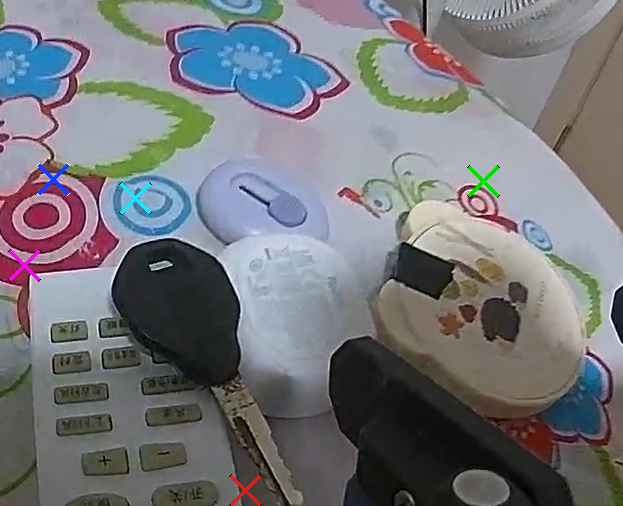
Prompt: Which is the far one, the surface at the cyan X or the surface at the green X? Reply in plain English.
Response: It would be the surface at the green X.

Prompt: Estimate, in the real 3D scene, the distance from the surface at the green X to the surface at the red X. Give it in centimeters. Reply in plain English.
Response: It's about 16.5 cm.

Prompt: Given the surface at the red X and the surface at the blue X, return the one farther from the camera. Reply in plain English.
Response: My answer is the surface at the blue X.

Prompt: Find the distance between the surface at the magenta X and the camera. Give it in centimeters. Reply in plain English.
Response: It's 16.3 cm away.

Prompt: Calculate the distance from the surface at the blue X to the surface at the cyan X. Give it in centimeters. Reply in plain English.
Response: I get 3.1 cm.

